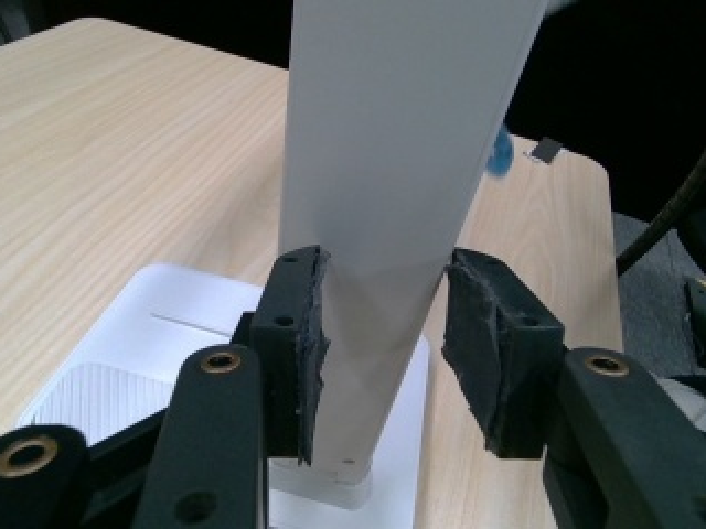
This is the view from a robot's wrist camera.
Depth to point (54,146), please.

14.2 in

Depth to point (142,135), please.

15.3 in

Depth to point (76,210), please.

12.3 in

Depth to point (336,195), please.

3.8 in

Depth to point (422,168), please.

3.6 in

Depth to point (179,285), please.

11.1 in

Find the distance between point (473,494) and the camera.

8.6 in

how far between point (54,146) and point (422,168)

14.5 in

